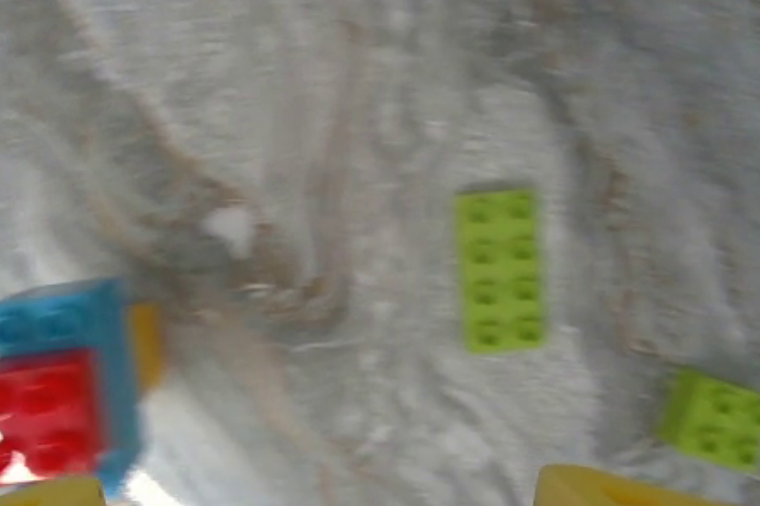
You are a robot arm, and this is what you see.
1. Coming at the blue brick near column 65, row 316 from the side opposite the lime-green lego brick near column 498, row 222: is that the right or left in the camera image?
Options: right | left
left
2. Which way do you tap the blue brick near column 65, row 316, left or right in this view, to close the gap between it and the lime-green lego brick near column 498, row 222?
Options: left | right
right
